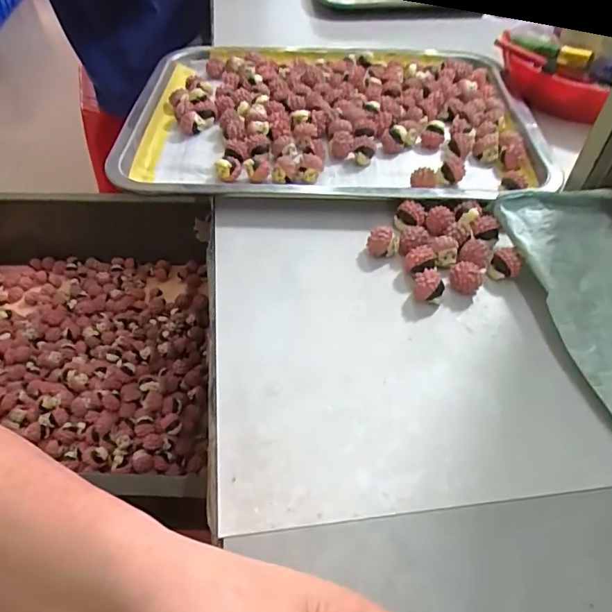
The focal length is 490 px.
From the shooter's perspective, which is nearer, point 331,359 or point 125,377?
point 331,359

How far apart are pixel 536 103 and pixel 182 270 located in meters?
0.521

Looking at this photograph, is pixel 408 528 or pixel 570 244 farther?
pixel 570 244

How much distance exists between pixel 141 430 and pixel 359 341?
330mm

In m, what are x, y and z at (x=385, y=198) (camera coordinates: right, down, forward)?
(0.060, -0.081, 0.366)

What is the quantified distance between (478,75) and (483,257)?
0.263 metres

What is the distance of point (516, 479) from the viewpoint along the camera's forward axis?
23.8 centimetres

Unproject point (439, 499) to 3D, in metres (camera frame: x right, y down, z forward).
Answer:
(0.063, 0.092, 0.232)

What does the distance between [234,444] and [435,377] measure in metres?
0.117

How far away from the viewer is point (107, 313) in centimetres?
67.7

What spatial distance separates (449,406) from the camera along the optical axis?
26.3cm

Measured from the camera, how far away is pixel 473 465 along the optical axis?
0.244 m

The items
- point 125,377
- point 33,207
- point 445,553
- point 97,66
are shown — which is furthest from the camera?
point 97,66

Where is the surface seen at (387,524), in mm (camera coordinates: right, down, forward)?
(38, 101, 225)

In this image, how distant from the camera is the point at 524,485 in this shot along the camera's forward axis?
0.771ft

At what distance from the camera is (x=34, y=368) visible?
1.982ft

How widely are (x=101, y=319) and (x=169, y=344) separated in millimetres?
125

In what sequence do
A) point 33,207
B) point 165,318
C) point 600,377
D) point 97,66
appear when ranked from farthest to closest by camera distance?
point 97,66, point 33,207, point 165,318, point 600,377

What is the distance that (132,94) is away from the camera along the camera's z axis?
87.2cm

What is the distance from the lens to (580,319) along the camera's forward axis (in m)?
0.281

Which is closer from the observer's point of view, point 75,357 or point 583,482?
point 583,482

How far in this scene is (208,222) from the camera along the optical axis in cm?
40.0

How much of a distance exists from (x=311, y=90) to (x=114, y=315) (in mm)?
397
